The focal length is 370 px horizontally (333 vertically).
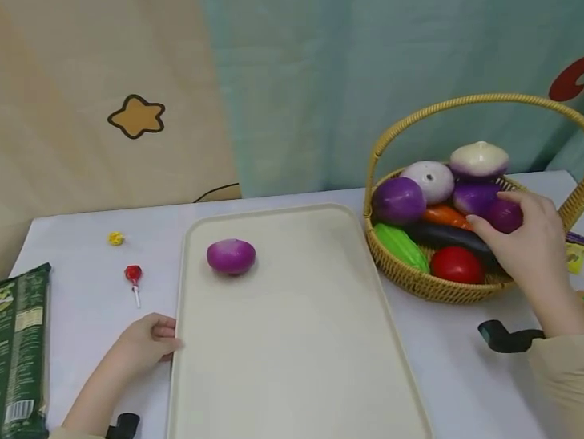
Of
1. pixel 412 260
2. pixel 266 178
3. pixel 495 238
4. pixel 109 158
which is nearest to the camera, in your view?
pixel 495 238

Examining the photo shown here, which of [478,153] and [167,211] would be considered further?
[167,211]

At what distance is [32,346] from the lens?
0.494 m

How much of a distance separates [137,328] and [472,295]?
0.428m

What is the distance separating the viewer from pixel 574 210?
487 mm

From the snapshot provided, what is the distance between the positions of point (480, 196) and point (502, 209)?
44 mm

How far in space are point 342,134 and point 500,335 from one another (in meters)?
0.374

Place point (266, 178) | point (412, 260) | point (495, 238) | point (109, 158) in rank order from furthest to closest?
point (266, 178) → point (109, 158) → point (412, 260) → point (495, 238)

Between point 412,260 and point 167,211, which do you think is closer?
point 412,260

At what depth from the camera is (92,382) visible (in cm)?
38.7

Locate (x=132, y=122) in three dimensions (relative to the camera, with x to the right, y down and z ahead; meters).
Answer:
(-0.245, -0.166, 0.551)

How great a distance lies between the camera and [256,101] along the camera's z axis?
1.802ft

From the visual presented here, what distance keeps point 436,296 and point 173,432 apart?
0.381m

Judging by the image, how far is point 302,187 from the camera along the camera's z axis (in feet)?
2.340

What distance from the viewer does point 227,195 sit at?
2.340ft

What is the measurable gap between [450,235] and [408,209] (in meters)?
0.080

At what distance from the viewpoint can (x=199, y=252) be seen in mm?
623

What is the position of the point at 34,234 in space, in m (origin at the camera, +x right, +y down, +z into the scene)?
(-0.484, 0.032, 0.660)

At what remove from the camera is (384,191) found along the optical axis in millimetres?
573

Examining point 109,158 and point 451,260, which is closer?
point 451,260

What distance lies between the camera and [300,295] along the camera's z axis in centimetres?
55.8

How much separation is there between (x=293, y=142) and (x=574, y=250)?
453 mm

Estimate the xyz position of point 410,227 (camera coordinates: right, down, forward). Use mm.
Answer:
(178, 12, 585)
